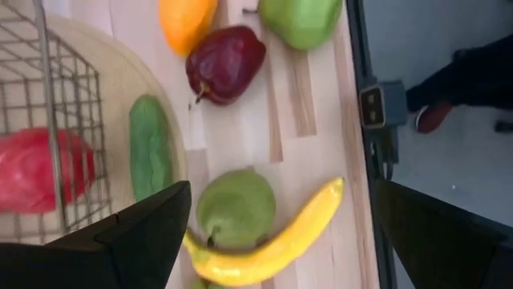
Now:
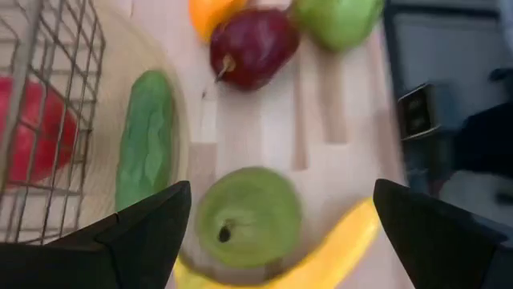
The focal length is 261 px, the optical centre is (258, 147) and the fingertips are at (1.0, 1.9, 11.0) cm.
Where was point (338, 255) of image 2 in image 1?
[307, 229]
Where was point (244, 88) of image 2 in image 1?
[222, 104]
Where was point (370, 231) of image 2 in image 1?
[331, 210]
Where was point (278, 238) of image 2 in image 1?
[254, 229]
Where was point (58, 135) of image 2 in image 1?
[83, 162]
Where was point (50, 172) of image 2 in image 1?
[84, 188]
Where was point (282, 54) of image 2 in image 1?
[251, 69]
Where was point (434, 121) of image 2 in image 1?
[385, 118]
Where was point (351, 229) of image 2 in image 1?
[317, 208]
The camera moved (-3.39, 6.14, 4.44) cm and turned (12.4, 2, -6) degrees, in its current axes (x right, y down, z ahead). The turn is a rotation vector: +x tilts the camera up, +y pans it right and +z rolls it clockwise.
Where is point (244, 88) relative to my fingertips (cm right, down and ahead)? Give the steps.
Same point in image 1: (222, 104)
Lens distortion: small
Corrected for the turn = (222, 104) rotated by (-12.4, -2, 6) degrees = (215, 157)
Disparity in y = 157 - 88 = 69 px
Pixels from centre = 157 - 147 = 10 px
Depth = (focal length · move down - pixels from centre · move ahead) / disparity = (261 · 6.14 - 10 · 4.44) / 69 = (1602.54 - 44.4) / 69 = 1558.14 / 69 = 22.6 cm
Right of the camera = (x - centre x) · depth / focal length = (244 - 258) · 22.6 / 261 = -1.2 cm
Down from the camera = (y - centre y) · depth / focal length = (88 - 147) · 22.6 / 261 = -5.1 cm
From the fingertips = (right, down, depth) - fingertips = (-1.2, -5.1, 22.6) - (1.0, 1.9, 11.0) = (-2.2, -7.0, 11.6) cm
Would the fingertips close on that exact spot? no
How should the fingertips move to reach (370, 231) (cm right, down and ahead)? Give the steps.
Same point in image 1: (331, 210)
Lens distortion: small
Corrected for the turn = (331, 210) rotated by (-12.4, -2, 6) degrees = (316, 281)
Disparity in x = 316 - 370 = -54 px
Pixels from centre = 316 - 258 = 58 px
Depth = (focal length · move right - pixels from centre · move ahead) / disparity = (261 · (-3.39) - 58 · 4.44) / (-54) = (-884.79 - 257.52) / (-54) = -1142.31 / (-54) = 21.2 cm
Right of the camera = (x - centre x) · depth / focal length = (370 - 258) · 21.2 / 261 = 9.1 cm
Down from the camera = (y - centre y) · depth / focal length = (231 - 147) · 21.2 / 261 = 6.8 cm
From the fingertips = (right, down, depth) - fingertips = (9.1, 6.8, 21.2) - (1.0, 1.9, 11.0) = (8.1, 4.9, 10.2) cm
Would the fingertips close on that exact spot? no
